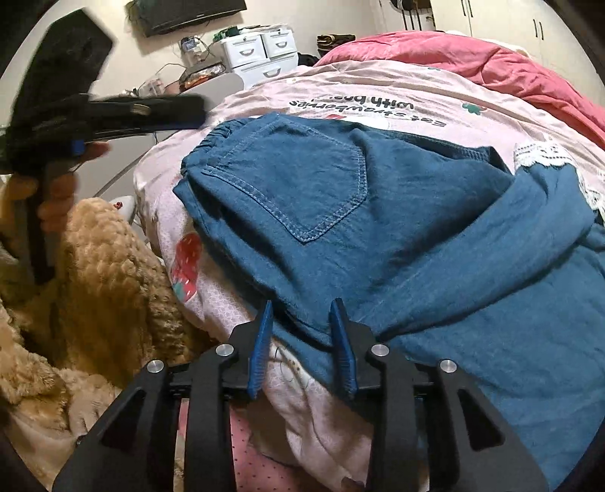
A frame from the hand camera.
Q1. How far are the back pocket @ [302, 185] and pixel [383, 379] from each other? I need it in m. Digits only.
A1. 0.136

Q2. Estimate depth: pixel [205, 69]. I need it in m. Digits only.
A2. 0.952

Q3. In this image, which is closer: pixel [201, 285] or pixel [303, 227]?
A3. pixel [303, 227]

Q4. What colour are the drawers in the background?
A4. White

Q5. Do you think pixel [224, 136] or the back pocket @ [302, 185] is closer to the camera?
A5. back pocket @ [302, 185]

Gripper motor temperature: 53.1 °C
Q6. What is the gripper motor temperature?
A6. 53.1 °C

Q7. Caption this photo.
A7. Gripper reaching toward denim clothing on a bed

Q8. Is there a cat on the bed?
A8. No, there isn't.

